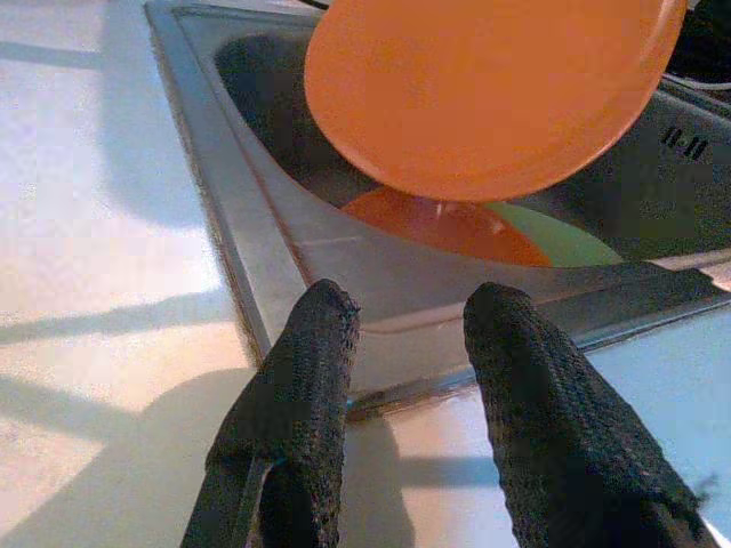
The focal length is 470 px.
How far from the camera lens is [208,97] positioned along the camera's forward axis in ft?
0.867

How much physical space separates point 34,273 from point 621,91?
0.888ft

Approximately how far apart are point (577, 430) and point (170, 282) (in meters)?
0.128

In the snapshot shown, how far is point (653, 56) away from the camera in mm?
230

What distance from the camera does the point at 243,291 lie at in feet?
0.472

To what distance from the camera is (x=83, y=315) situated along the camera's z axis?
135 mm

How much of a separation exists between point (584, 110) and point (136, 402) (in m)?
0.248

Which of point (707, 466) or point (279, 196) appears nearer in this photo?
point (707, 466)

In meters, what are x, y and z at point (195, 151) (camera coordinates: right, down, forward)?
(-0.080, -0.061, 0.213)

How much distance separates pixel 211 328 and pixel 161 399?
26 mm

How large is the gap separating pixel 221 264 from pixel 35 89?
0.183 metres

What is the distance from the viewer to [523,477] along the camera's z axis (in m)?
0.070

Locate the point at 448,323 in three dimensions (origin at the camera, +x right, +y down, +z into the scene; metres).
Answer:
(0.025, 0.013, 0.145)

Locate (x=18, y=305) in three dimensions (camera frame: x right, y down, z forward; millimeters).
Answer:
(-101, 7, 134)

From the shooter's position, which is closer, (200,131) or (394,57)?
(200,131)

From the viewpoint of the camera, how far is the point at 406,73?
29.2 centimetres

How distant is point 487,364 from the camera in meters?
0.086

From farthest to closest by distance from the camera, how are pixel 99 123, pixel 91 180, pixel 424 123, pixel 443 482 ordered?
pixel 424 123
pixel 99 123
pixel 91 180
pixel 443 482

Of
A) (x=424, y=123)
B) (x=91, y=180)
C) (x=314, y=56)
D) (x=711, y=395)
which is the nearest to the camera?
(x=711, y=395)

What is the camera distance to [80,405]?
0.114m

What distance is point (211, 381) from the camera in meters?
0.123

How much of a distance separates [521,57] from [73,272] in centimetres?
24.8

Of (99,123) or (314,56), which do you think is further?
(314,56)
